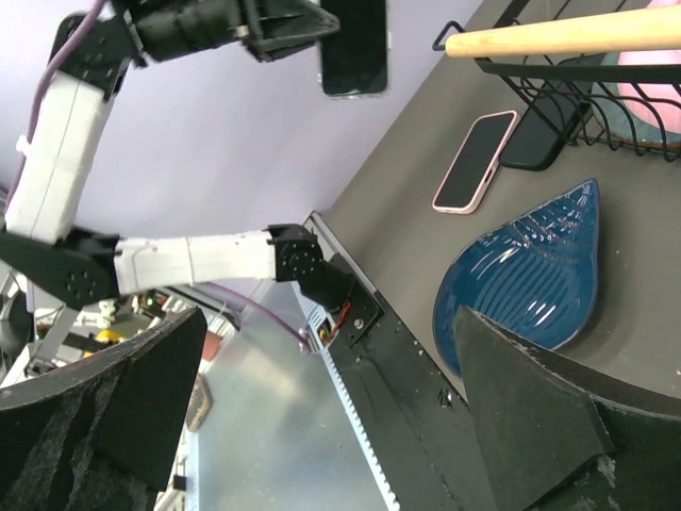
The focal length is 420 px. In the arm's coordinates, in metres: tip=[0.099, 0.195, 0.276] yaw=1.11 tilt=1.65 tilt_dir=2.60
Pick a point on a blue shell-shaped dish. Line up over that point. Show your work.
Blue shell-shaped dish: at (528, 274)
Spot straight below the gripper: (626, 486)
Offset right in the picture ≈ 0.005 m, after correcting for the viewing angle (in raw pixels, the point is left of the landing spot)
Offset up in the picture ≈ 0.180 m
Picture right, in the arm's axes = (cos(yaw), sin(yaw)) = (cos(1.11), sin(1.11)) = (0.445, 0.896)
Picture up, in the arm's axes = (-sin(yaw), cos(yaw)) = (-0.896, 0.445)
Move = offset right × picture right + offset up × picture up = 0.005 × (0.445, 0.896) + 0.180 × (-0.896, 0.445) = (-0.159, 0.085) m
Goal = tip + move = (0.099, 0.195) + (-0.159, 0.085) = (-0.060, 0.280) m
Length of the move = √((-0.159)² + 0.085²) = 0.180 m
Lined up to begin with (within 0.02 m)? 0.180 ≥ 0.02, so no
